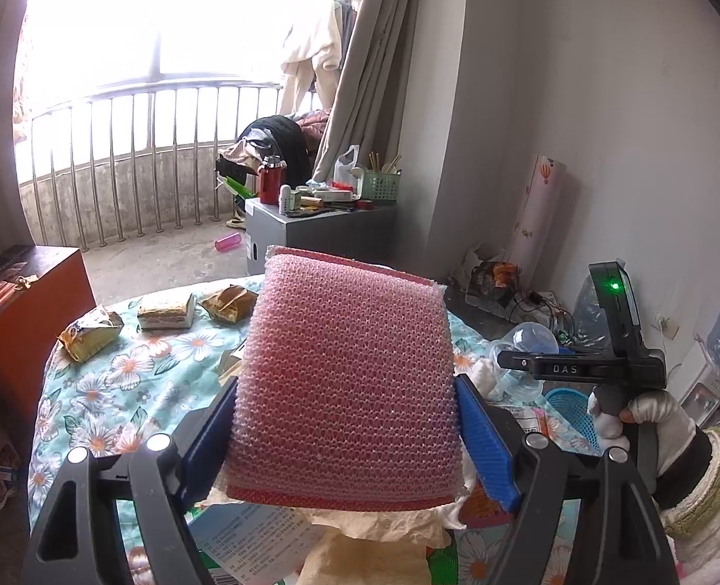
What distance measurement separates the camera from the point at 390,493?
0.275 ft

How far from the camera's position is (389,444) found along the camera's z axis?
9.0 cm

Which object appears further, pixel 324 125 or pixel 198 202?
pixel 198 202

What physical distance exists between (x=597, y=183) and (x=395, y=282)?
170.0 centimetres

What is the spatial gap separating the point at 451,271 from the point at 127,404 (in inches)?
65.10

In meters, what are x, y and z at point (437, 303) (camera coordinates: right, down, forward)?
(0.032, 0.004, 0.127)

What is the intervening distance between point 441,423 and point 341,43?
201.8 centimetres

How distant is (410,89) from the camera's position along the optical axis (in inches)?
48.80

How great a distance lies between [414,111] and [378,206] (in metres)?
0.511

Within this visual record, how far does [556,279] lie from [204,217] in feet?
7.809

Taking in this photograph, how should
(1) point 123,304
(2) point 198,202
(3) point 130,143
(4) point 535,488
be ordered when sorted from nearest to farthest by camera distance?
1. (4) point 535,488
2. (1) point 123,304
3. (3) point 130,143
4. (2) point 198,202

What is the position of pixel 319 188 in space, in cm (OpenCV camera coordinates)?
(-16.6, -43.0, 122.8)

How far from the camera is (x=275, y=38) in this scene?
160.2cm

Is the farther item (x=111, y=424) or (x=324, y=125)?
(x=324, y=125)

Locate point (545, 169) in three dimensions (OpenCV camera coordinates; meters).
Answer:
(0.880, -0.584, 1.209)

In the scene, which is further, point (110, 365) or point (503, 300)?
point (503, 300)

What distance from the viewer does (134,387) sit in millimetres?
254

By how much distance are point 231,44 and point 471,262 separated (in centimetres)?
224.1

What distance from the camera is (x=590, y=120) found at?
1091 millimetres

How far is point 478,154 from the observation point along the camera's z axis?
1.368 m

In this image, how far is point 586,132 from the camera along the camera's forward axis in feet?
3.724

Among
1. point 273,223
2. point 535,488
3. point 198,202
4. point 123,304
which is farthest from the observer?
point 198,202

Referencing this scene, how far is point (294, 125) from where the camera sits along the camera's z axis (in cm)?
149.2
